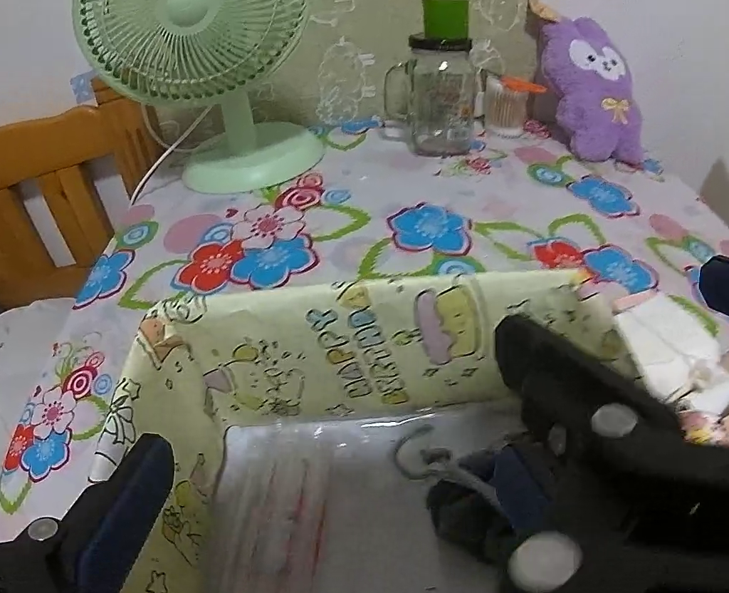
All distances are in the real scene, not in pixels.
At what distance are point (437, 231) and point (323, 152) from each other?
0.205 m

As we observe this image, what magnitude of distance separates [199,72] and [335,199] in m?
0.180

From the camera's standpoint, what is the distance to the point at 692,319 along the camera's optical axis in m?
0.233

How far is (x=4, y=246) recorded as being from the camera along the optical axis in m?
0.603

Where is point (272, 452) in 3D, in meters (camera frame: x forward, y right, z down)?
(0.214, -0.047, 0.081)

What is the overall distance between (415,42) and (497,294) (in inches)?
14.09

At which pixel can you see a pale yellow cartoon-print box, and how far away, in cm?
(327, 335), 18.2 cm

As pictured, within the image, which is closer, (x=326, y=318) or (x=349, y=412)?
(x=326, y=318)

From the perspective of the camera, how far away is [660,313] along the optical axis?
0.803 ft

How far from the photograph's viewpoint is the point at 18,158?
506 millimetres

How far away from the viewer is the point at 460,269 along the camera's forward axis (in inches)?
13.15

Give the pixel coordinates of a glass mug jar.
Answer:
(438, 100)

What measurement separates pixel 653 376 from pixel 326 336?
0.638 feet

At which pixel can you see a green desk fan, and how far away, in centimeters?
(192, 35), 29.8 centimeters

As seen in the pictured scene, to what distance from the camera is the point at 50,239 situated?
2.088ft

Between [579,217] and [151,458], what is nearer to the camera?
[151,458]

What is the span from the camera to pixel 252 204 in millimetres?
426

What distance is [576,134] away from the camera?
48.8 cm

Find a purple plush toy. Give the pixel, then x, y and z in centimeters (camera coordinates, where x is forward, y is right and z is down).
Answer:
[598, 93], at (45.6, 29.9, -25.9)

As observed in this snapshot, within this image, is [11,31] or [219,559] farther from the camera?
[11,31]

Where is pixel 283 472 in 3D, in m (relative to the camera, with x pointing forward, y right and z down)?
(0.205, -0.040, 0.088)
